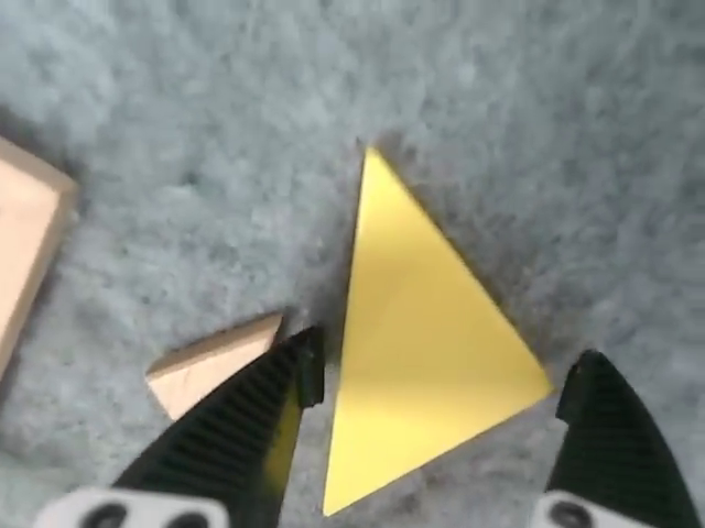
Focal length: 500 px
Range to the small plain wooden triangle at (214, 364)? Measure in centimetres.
approximately 11.5 cm
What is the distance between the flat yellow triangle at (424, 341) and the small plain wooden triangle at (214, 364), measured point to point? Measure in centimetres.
approximately 4.9 cm
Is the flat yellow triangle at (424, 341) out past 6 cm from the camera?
yep
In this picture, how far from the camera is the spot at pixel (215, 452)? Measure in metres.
approximately 0.085 m
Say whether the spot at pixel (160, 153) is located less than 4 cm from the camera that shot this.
nope
